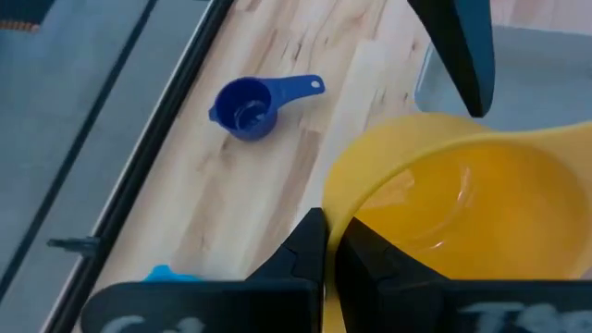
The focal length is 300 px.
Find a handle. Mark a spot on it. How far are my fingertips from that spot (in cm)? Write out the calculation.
Where the fingertips would meet: at (326, 221), depth ~ 11.0 cm
Handle: at (290, 88), depth ~ 37.3 cm
Ahead = object depth - fingertip depth = 37.3 - 11.0 = 26.3 cm
Right of the fingertips ~ -2.0 cm
Down from the fingertips ~ -12.0 cm
Total distance = sqrt(ahead**2 + right**2 + down**2) = sqrt(26.3**2 + (-2.0)**2 + (-12.0)**2) = 29.0 cm
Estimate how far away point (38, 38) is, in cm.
201.7
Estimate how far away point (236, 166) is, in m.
0.405
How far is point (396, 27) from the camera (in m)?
0.411
